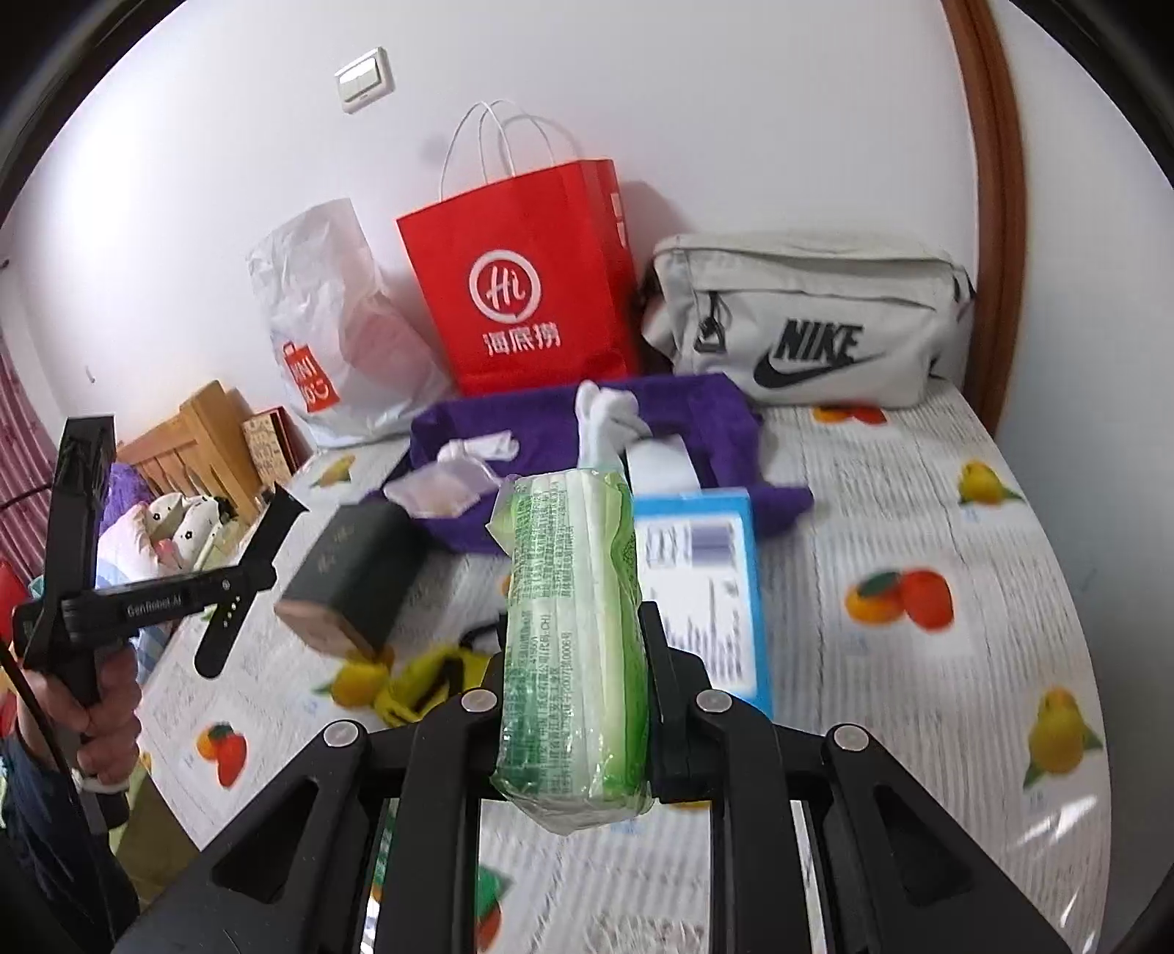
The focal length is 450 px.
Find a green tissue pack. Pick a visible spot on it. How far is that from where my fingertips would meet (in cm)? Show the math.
Where the fingertips would meet: at (600, 623), depth ≈ 12.9 cm
Green tissue pack: at (569, 639), depth ≈ 8.3 cm
Ahead = object depth - fingertip depth = 8.3 - 12.9 = -4.6 cm
Right of the fingertips ≈ -0.6 cm
Down from the fingertips ≈ -1.0 cm
Total distance = √(ahead² + right² + down²) = √((-4.6)² + (-0.6)² + (-1.0)²) = 4.7 cm
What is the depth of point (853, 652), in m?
0.233
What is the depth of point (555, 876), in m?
0.172
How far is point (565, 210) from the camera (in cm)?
37.6
